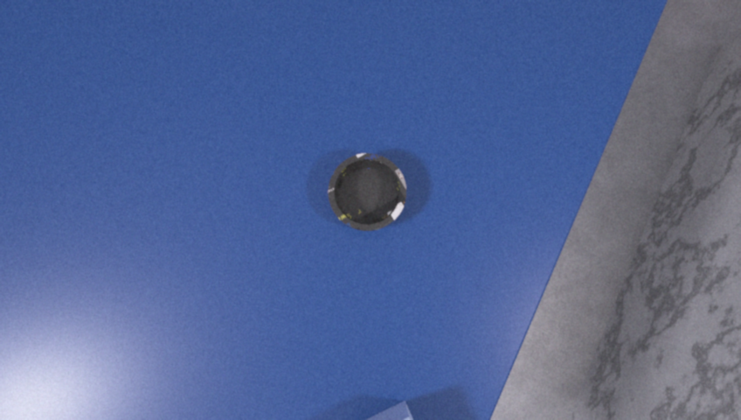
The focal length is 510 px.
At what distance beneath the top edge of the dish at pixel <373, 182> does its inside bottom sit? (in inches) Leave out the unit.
0.7
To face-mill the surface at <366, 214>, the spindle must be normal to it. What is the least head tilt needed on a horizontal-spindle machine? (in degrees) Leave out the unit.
90
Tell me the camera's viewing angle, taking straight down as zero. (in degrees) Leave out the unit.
8
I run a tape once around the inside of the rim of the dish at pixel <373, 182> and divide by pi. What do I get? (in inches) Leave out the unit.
1.9
